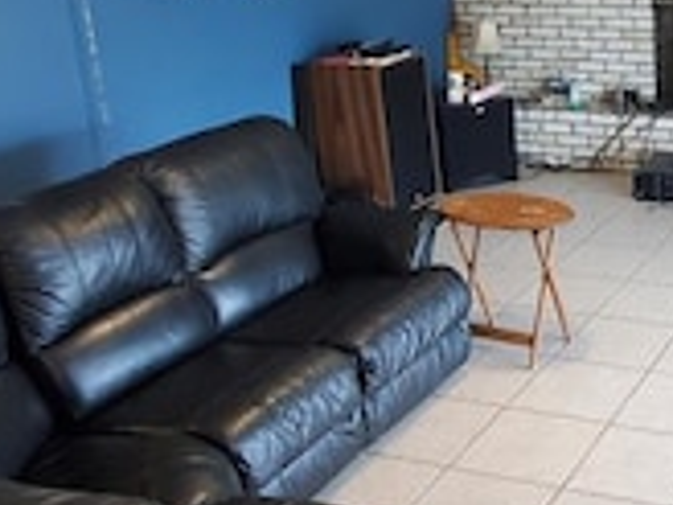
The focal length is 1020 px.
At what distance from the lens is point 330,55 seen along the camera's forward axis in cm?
583

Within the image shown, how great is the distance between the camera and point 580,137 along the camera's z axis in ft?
20.6

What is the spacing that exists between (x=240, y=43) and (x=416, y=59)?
91cm

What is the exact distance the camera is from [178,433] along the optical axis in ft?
10.2

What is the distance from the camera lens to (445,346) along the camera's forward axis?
3.81 meters

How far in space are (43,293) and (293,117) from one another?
2700 mm

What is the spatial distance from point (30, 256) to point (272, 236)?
0.91 meters

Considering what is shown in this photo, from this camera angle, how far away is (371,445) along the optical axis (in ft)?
11.7

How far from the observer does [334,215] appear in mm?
4168

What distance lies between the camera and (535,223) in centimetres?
389

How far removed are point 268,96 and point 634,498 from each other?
3317mm

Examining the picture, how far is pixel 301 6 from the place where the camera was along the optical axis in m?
5.76

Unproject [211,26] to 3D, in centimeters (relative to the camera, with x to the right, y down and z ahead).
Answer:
(-52, -109, 535)

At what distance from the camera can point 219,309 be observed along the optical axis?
3.74 m

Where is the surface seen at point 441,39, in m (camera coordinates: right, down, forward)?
(0.68, -1.35, 6.60)

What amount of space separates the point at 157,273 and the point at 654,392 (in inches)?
66.8

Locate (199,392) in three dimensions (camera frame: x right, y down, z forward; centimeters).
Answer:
(-34, 40, 331)
